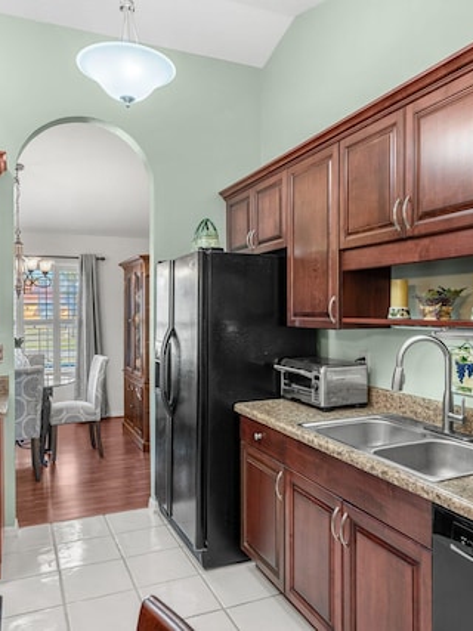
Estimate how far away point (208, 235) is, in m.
3.037
